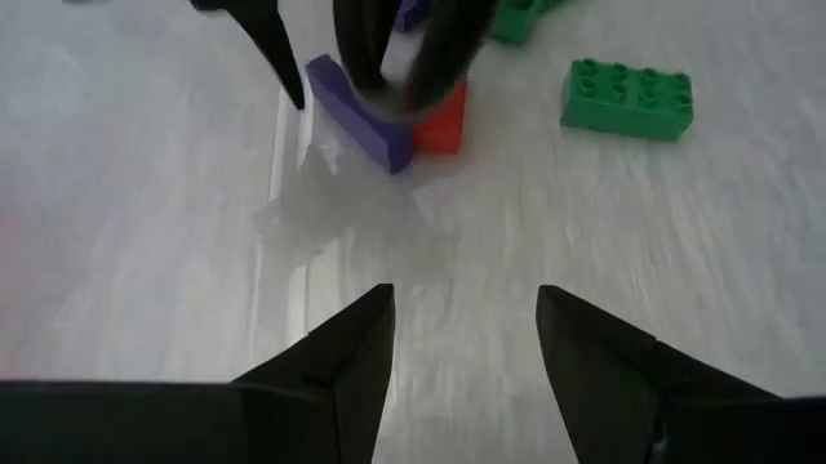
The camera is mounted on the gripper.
[request] Determine the physical width of the green block @ (x=629, y=102). Give it in millimetres. Digits only.
[reply] 37
[request] How far back from the lens is the green block @ (x=629, y=102)? Give it in millimetres. Digits only.
[reply] 218
[request] wondering how long the green block @ (x=629, y=102) is
Give it in millimetres. Digits only.
[reply] 64
[request] If you stretched a string from the purple bar @ (x=385, y=137) straight to the green block @ (x=629, y=102), how long would it be? Give it in millimetres. Digits only.
[reply] 130
